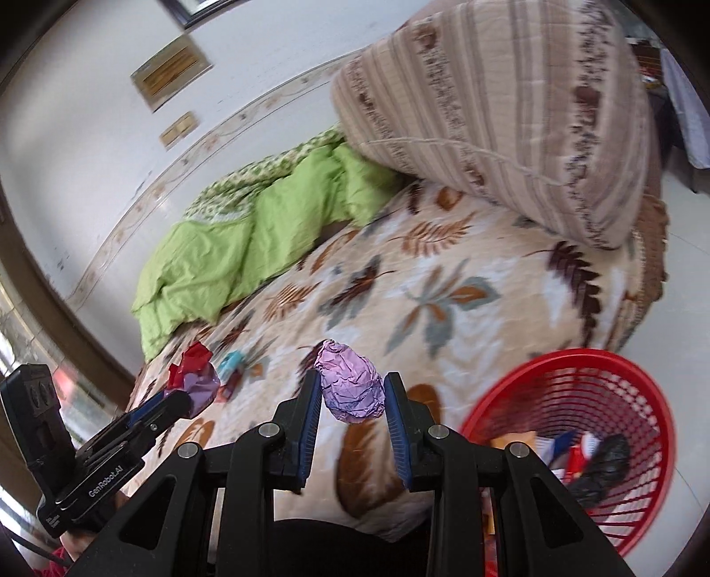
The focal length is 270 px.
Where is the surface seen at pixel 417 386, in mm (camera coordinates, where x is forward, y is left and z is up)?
(274, -71, -85)

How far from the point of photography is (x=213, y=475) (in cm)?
6.2

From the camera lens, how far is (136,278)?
3.272ft

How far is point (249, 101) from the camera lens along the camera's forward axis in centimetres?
82.5

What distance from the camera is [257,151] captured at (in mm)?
932

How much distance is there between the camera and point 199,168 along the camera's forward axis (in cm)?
89.5

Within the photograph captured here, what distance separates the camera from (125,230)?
89.1cm

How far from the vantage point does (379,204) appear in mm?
695

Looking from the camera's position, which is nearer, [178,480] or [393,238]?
[178,480]

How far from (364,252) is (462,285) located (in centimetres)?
27.3

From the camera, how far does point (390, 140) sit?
1.835 feet

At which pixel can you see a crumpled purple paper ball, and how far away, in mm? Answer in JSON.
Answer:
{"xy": [351, 386], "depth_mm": 117}

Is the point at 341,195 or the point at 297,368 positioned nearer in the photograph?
the point at 297,368

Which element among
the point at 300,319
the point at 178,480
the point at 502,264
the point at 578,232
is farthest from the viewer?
the point at 300,319

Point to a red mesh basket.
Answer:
(621, 369)

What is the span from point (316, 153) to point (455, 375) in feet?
2.616

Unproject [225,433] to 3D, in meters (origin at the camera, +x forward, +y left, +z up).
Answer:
(0.371, 0.200, -0.204)

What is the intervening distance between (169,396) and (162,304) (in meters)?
0.802

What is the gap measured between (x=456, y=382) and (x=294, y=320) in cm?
35.4
